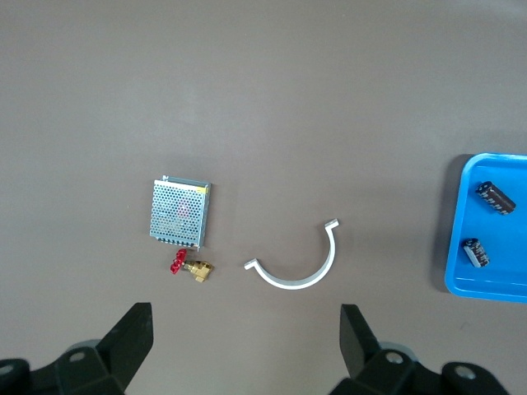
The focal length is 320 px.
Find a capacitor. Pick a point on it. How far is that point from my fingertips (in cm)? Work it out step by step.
Where the fingertips would meet: pixel (246, 321), depth ≈ 16.4 cm
Capacitor: pixel (491, 193), depth ≈ 55.4 cm
Forward = object depth - fingertip depth = 55.4 - 16.4 = 39.0 cm
Right of the fingertips ≈ 40.5 cm
Down from the fingertips ≈ -7.5 cm
Total distance = sqrt(forward^2 + right^2 + down^2) = sqrt(39.0^2 + 40.5^2 + (-7.5)^2) = 56.7 cm
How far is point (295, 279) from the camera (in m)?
0.636
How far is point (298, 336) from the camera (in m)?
0.654
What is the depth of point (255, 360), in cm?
67.0
